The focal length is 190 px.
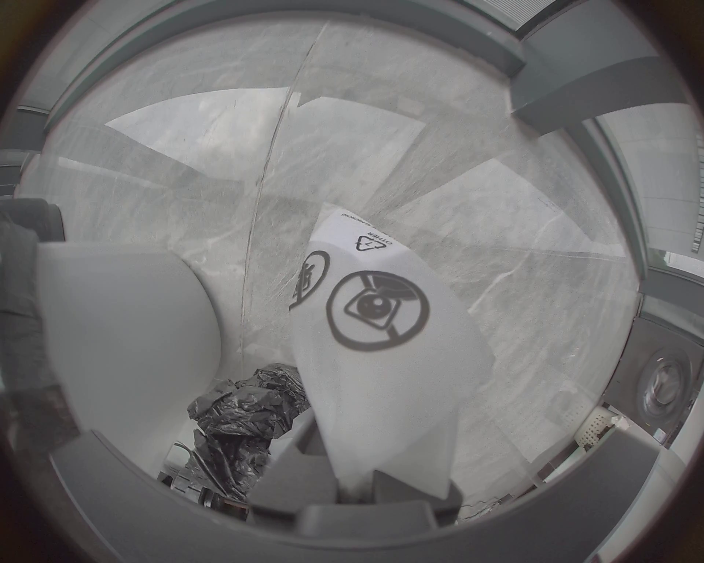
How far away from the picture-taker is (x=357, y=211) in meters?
0.177

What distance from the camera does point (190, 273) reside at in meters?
0.164
